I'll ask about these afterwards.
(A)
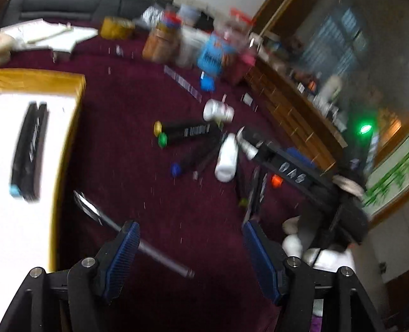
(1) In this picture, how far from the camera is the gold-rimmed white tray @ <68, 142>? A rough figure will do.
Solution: Roughly 160 mm from the viewpoint.
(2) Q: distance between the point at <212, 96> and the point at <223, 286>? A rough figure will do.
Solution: 417 mm or so.
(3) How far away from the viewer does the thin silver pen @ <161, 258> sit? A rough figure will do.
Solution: Estimated at 172 mm.
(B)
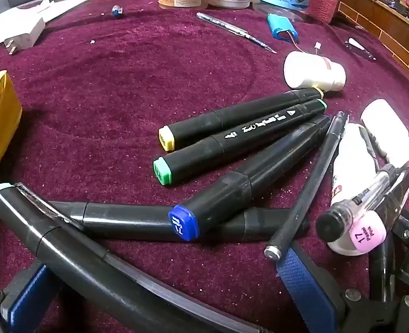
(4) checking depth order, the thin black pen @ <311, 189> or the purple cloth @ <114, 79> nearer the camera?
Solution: That's the thin black pen.
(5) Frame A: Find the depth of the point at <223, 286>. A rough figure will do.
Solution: I'd say 184 mm.
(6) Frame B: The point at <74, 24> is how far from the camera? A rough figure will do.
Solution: Estimated at 277 mm.
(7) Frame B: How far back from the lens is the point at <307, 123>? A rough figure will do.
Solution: Looks like 157 mm.
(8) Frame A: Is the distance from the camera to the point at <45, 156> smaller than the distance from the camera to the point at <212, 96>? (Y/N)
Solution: Y
